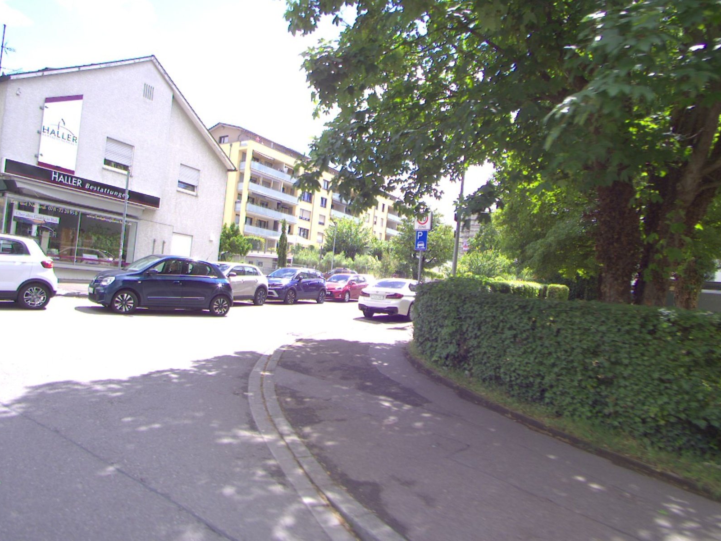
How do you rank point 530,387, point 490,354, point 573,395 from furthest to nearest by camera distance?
point 490,354 → point 530,387 → point 573,395

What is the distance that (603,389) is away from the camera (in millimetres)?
4684

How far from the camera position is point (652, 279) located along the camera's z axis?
6.93m

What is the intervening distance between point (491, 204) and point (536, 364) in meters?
1.87

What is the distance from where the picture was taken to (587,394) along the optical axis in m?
4.74

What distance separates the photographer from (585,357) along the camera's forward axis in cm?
477

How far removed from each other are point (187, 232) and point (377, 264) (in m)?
25.7

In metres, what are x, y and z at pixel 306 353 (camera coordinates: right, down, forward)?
(-0.96, 1.41, 7.79)

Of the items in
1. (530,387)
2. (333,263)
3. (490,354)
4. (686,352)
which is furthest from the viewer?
(333,263)

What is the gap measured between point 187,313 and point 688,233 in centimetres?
1140

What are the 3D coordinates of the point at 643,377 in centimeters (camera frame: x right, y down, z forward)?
(272, 99, 437)

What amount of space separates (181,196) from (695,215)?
19.8 meters

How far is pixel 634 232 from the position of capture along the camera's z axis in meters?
7.36

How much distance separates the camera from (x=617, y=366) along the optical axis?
4.64 meters

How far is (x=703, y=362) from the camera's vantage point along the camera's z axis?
410 cm

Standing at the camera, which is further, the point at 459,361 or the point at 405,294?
the point at 405,294

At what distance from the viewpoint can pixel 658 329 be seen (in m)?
4.37

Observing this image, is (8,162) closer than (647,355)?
No

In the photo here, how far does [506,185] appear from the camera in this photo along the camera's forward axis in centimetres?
519

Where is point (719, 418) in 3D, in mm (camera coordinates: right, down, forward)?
(3139, 1248, 3997)

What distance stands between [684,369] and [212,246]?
71.5 feet

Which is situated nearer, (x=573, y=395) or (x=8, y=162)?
(x=573, y=395)

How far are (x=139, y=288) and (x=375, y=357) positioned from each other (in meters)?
6.47
